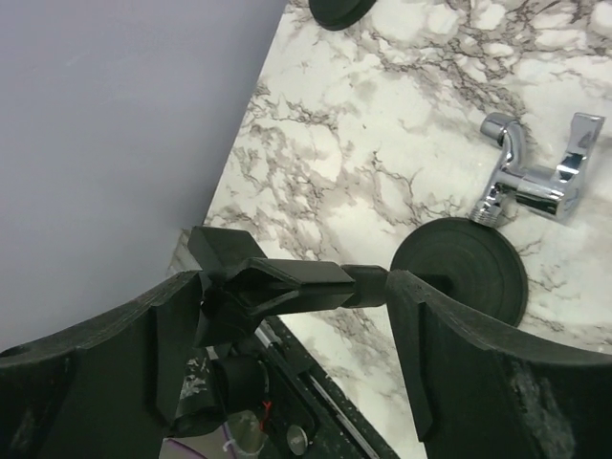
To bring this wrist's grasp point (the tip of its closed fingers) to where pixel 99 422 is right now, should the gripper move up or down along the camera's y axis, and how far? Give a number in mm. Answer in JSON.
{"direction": "down", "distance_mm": 20}

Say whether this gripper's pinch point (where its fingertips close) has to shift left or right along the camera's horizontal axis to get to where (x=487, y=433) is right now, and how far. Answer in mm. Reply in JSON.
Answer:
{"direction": "right", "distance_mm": 39}

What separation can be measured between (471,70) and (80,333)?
0.335 meters

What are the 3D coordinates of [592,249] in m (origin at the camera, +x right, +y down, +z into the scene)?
(0.186, 0.012, 0.243)

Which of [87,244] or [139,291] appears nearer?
[87,244]

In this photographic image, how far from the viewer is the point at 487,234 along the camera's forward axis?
0.282 meters

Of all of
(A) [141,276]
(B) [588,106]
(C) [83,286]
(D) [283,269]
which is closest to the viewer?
(D) [283,269]

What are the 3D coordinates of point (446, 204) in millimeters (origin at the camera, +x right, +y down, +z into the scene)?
(116, -23, 317)

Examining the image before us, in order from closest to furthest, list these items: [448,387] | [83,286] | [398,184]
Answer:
[448,387]
[398,184]
[83,286]

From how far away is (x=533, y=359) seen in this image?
0.061 meters

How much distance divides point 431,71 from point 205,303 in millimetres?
301

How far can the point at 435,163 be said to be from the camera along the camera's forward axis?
0.327 metres

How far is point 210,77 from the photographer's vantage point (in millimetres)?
532

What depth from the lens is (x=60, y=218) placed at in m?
0.509

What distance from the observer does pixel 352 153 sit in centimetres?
39.4

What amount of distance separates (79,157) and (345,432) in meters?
0.460

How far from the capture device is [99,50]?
17.32 inches

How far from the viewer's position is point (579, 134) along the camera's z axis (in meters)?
0.226

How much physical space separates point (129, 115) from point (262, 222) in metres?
0.228

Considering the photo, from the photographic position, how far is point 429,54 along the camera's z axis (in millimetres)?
341

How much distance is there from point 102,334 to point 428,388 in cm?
8.3

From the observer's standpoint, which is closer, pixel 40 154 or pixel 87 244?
pixel 40 154

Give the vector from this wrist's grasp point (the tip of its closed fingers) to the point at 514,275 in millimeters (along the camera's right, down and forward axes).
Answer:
(154, 12, 118)

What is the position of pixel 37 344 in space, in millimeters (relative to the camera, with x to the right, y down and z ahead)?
(-58, 24, 79)

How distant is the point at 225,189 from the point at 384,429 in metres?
0.381

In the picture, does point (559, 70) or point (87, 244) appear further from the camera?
point (87, 244)

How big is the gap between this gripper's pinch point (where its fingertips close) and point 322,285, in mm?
17
